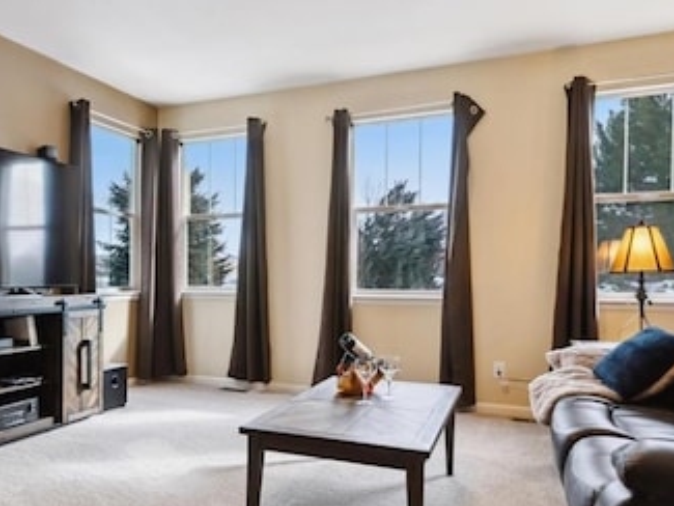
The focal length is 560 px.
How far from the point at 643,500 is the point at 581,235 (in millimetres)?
2962

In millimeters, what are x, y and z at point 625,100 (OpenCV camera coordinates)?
(1984, -1065, 4326)

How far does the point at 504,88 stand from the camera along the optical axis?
4.43 m

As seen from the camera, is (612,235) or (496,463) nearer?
(496,463)

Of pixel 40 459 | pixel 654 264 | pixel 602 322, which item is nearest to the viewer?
pixel 40 459

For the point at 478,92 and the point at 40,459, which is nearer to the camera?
the point at 40,459

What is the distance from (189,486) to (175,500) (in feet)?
0.59

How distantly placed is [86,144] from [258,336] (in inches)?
83.4

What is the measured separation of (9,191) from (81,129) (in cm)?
104

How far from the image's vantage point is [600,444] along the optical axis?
1.98 metres

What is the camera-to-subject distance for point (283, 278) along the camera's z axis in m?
4.92

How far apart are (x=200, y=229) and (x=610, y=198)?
3.37 meters

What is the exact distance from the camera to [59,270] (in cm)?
373

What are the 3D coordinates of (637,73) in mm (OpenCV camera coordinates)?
(1997, -1210, 4190)

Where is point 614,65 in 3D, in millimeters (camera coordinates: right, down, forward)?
(1871, -1286, 4234)

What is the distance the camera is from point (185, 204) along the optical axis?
5.30 meters

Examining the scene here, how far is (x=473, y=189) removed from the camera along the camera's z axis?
448 cm

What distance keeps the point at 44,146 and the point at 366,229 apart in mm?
2629

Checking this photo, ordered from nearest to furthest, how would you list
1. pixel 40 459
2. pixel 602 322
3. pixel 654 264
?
pixel 40 459, pixel 654 264, pixel 602 322

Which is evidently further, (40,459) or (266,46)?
(266,46)

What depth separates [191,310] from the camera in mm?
5197

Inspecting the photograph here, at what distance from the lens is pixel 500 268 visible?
14.5ft

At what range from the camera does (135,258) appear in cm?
504
